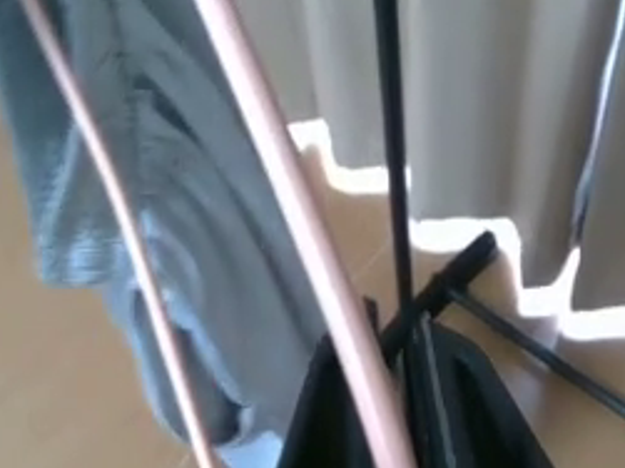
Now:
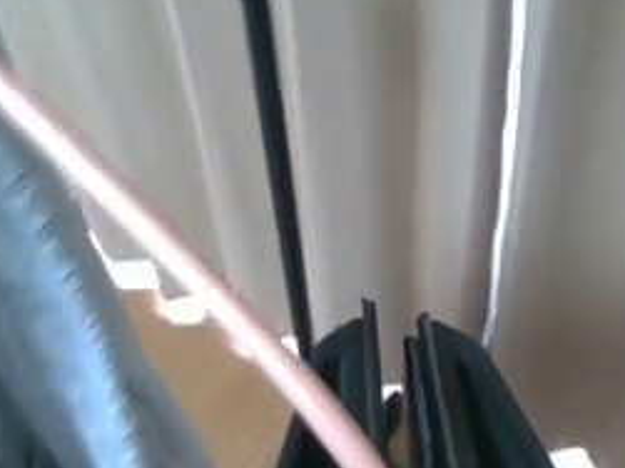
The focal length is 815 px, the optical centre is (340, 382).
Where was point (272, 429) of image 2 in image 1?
[358, 260]
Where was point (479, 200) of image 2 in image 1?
[590, 26]
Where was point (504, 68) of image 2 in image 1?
out of view
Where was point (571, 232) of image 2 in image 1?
out of view
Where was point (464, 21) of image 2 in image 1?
out of view
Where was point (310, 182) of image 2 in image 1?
out of view
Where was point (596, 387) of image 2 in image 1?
out of view
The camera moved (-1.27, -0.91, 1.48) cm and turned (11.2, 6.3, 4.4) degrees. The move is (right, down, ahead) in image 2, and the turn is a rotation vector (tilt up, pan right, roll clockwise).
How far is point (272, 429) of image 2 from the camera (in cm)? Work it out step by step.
Match in image 1: (358, 260)
Lens distortion: small
Without the rotation = (358, 260) rotated by (-11.2, -6.3, -4.4) degrees = (265, 423)
Disparity in x = 265 - 272 = -7 px, too small to triangulate
Depth: about 127.5 cm
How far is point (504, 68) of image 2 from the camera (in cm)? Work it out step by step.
Match in image 1: out of view, so can't triangulate
Depth: about 66.5 cm
